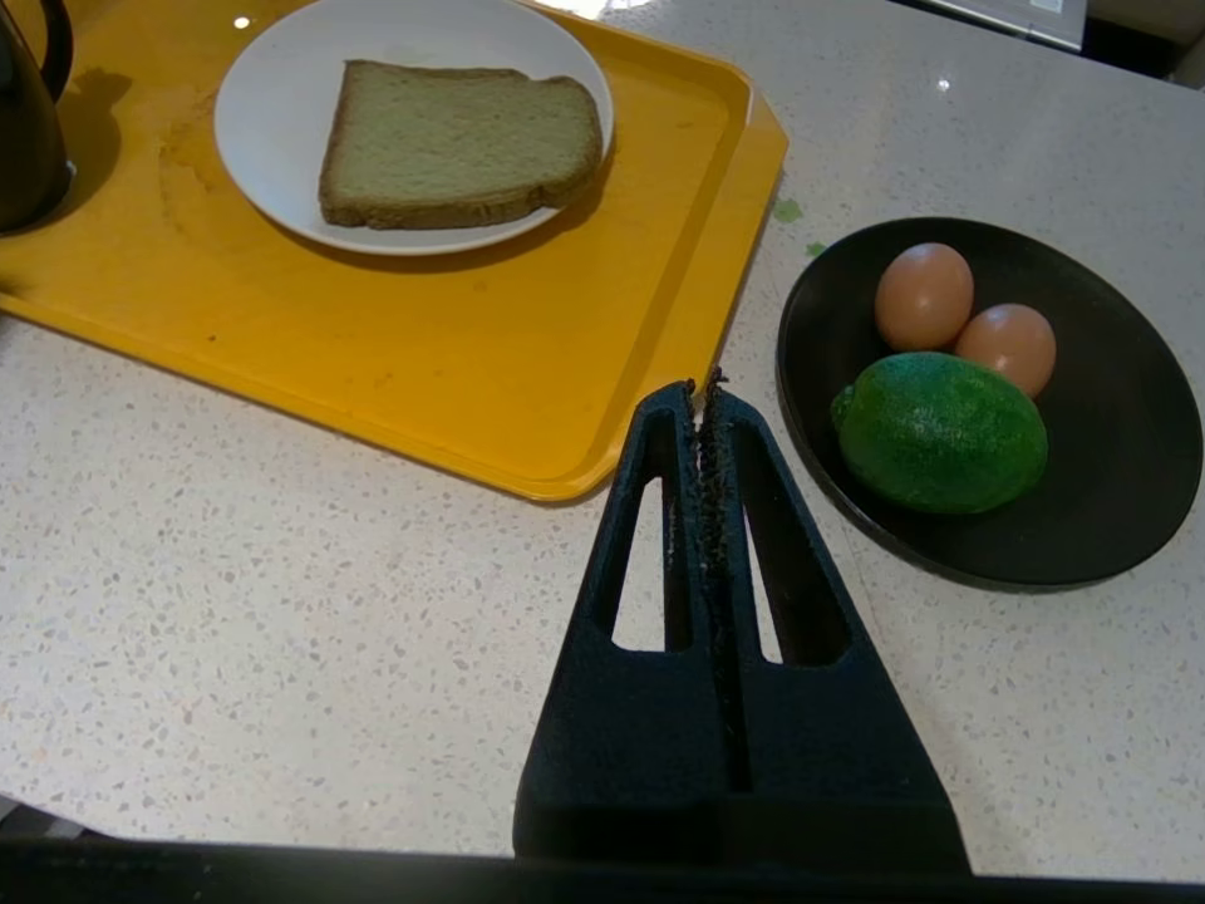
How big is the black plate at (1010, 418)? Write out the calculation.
True size ≈ 19.9 cm
Edge pixels: (786, 306), (1189, 508)
Apparent size = √((1189 − 786)² + (508 − 306)²) = 451 px
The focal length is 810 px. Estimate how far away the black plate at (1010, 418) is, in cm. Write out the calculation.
Distance from the camera = focal length × true size ÷ apparent size = 810 × 19.9 ÷ 451 = 35.7 cm
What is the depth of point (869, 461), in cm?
32.6
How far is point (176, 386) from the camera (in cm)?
35.5
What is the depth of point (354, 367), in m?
0.365
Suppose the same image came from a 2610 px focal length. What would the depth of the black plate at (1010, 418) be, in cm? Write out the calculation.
Distance from the camera = focal length × true size ÷ apparent size = 2610 × 19.9 ÷ 451 = 115.2 cm
